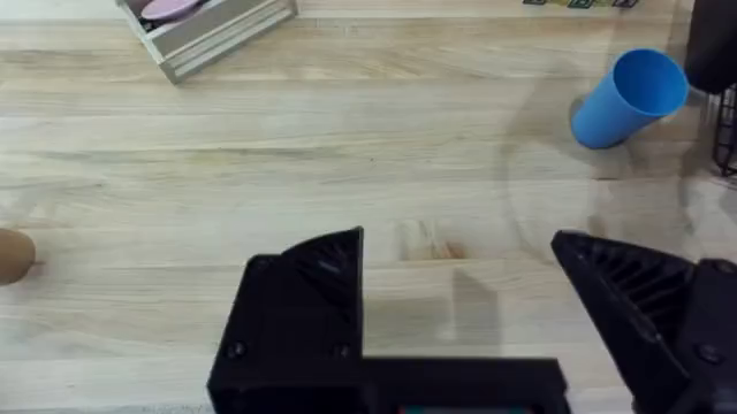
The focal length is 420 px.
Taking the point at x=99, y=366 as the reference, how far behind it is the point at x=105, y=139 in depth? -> Around 7.3 cm deeper.
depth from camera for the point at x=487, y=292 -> Depth: 45.6 cm.
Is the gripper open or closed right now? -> The gripper is open, with a wide gap between its fingers.
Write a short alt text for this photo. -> A black gripper above a pale wooden surface with a few objects around its edges.
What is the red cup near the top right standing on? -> The cup is blue, and it's on a wooden surface.
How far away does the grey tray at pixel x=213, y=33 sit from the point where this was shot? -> Roughly 52.7 cm from the viewpoint.
